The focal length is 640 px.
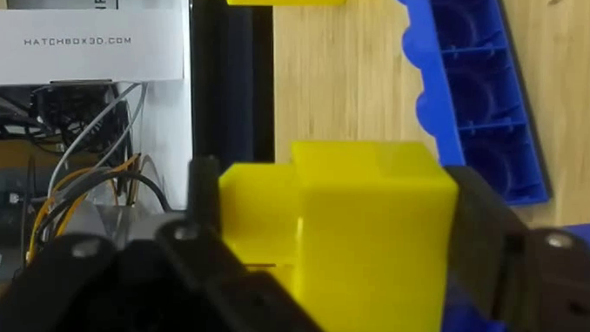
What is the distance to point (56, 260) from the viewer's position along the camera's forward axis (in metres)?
0.11

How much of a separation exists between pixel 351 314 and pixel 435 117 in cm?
13.9

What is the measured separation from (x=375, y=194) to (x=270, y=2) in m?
0.26

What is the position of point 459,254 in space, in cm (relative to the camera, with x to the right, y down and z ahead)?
(3.9, 2.1, 16.1)

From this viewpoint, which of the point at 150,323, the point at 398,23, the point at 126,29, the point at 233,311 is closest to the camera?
the point at 233,311

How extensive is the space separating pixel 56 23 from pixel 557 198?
50.5 cm

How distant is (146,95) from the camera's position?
3.068ft

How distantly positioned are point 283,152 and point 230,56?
16.4cm

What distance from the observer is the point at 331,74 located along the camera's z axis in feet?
1.47

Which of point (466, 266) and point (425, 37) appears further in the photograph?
point (425, 37)

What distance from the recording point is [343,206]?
156 mm

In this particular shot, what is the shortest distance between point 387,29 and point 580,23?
13.6 cm

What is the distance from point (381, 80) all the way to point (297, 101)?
0.429 feet

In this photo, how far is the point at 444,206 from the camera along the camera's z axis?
15.9 cm

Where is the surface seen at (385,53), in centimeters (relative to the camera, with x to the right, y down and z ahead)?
(5.2, -6.6, 37.9)

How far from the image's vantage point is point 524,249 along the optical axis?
5.14 inches

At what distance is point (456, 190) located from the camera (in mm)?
161

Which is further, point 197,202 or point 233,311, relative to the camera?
point 197,202

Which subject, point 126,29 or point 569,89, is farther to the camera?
point 126,29

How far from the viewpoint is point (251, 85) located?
637mm

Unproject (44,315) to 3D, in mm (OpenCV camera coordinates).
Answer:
(-38, 23, 95)

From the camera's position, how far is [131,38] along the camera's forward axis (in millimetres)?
643

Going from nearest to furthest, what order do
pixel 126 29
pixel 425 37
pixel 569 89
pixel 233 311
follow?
pixel 233 311 → pixel 569 89 → pixel 425 37 → pixel 126 29
